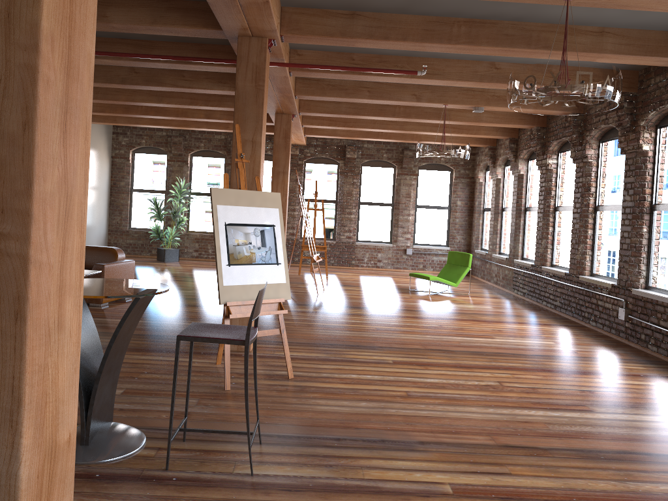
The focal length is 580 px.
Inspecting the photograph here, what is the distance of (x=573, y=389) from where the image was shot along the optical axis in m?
5.01

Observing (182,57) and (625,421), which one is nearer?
(625,421)

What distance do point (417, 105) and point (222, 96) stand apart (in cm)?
344

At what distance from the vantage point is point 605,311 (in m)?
7.77

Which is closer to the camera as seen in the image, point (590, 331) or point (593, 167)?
point (590, 331)

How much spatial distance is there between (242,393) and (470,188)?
11.6 m

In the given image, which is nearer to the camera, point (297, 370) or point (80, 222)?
point (80, 222)

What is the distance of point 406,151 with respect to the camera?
579 inches

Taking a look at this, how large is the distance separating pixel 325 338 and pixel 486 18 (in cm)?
375

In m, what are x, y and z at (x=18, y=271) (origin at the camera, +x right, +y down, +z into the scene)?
(-0.69, 0.10, 1.26)

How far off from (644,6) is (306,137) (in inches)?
427

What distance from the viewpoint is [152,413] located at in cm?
389

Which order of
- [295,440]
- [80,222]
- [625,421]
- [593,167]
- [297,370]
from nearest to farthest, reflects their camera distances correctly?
1. [80,222]
2. [295,440]
3. [625,421]
4. [297,370]
5. [593,167]

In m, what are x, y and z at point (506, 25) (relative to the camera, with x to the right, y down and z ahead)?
(1.69, -1.95, 5.67)

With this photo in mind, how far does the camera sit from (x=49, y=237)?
1335 mm

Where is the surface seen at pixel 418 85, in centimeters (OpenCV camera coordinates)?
(126, -206, 859)

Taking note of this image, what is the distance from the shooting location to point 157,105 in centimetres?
1015

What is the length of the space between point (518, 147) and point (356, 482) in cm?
963

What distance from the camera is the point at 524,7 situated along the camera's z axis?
5292 mm

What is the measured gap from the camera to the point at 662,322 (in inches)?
255

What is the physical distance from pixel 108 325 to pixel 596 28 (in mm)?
6043

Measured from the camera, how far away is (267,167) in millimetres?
15041

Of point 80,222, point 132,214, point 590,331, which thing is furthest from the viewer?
point 132,214
